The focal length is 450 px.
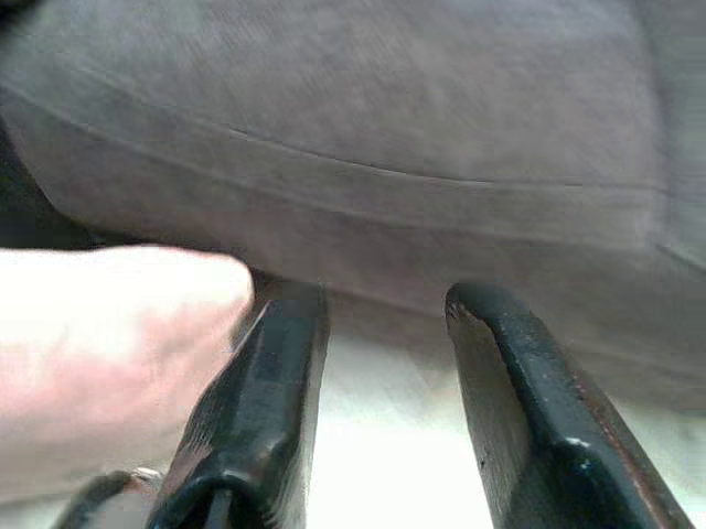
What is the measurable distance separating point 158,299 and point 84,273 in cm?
5.4

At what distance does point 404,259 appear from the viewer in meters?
0.35

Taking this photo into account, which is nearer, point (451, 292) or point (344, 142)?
point (451, 292)

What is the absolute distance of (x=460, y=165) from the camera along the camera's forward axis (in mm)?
298

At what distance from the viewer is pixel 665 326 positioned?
36.4 centimetres

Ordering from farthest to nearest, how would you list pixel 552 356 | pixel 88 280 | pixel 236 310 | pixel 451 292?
pixel 236 310 → pixel 88 280 → pixel 451 292 → pixel 552 356

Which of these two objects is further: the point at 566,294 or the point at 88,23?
the point at 566,294

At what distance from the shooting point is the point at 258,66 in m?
0.29

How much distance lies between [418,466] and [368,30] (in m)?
0.50

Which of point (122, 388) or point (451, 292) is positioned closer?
point (451, 292)

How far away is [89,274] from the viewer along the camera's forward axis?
0.33 m

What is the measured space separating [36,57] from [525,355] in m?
0.35

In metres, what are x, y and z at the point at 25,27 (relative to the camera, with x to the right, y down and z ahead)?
(-0.207, -0.145, 0.284)

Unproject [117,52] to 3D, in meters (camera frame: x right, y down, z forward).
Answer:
(-0.151, -0.130, 0.285)

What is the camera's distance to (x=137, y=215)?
354 millimetres

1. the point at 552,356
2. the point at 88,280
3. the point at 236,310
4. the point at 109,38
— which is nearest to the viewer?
the point at 552,356

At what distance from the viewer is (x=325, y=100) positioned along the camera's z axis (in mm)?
290

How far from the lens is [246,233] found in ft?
1.15

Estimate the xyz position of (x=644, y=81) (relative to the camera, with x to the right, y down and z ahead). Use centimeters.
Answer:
(21.6, -13.0, 33.0)

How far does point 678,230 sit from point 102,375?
42.7 cm

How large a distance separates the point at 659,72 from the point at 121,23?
385 mm

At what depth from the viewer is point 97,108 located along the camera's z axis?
0.29 meters

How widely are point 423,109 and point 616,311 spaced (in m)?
0.23
